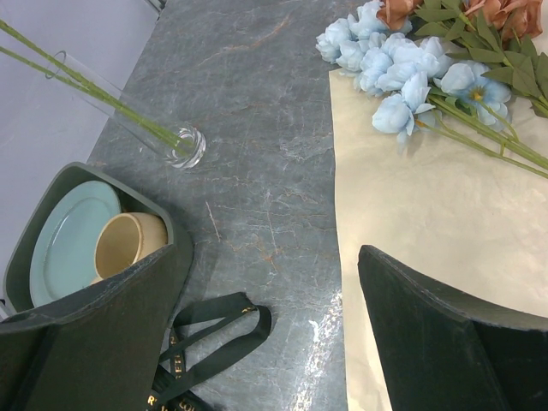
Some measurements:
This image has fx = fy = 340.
The orange-tan paper at pixel 459,214 reaches the light blue bloom at pixel 463,81 after moving, by the camera's directions, 1 millimeter to the right, 124 millimeters up and 6 millimeters back.
In the image, the light blue bloom is, relative to the vase, on the right.
Pushing the light blue bloom to the vase moves it, in depth from the camera, farther
Toward the vase, the orange-tan paper at pixel 459,214 must move in the image in this vertical direction: up.
